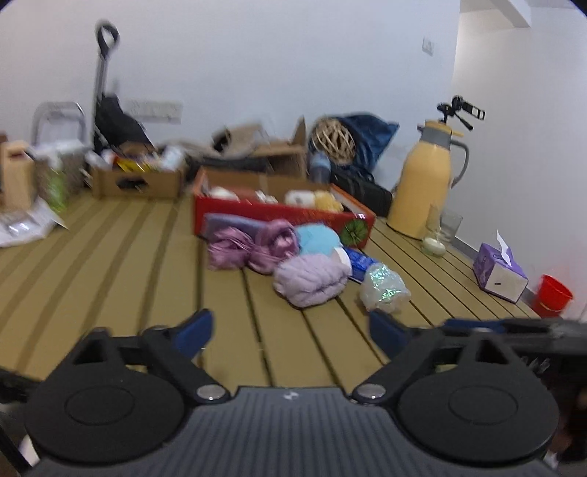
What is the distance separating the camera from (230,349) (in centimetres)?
24.1

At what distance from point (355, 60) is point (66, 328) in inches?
55.38

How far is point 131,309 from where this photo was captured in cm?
25.1

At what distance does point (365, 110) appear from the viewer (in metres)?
1.197

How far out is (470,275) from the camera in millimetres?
523

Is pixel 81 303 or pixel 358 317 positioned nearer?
pixel 81 303

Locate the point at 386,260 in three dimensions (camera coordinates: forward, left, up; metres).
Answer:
(0.503, -0.180, -0.029)

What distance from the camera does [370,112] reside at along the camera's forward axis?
1206mm

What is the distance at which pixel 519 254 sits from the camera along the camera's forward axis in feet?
4.762

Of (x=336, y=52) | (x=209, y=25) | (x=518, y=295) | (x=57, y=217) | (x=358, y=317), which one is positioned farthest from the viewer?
(x=336, y=52)

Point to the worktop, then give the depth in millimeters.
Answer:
[128,257], 337 millimeters

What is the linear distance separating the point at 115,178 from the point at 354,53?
1.172 meters

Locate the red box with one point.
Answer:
(283, 215)

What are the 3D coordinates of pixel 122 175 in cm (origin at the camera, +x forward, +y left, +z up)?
(50.2, 37.2, 15.4)

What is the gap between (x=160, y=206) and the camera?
525 millimetres

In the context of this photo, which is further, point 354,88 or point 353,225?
point 354,88

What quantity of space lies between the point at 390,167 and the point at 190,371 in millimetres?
1484

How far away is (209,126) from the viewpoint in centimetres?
105.6

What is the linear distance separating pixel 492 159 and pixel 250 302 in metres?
2.080
